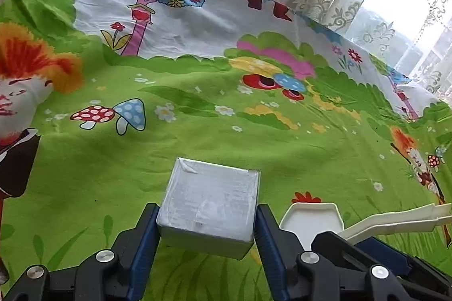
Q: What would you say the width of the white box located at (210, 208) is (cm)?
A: About 4.3 cm, judging by the image.
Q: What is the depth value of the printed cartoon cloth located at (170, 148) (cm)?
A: 19.4 cm or so.
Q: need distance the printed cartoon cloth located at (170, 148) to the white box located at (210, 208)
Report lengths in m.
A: The distance is about 0.092 m.
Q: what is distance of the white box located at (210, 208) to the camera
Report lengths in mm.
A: Roughly 110 mm from the viewpoint.
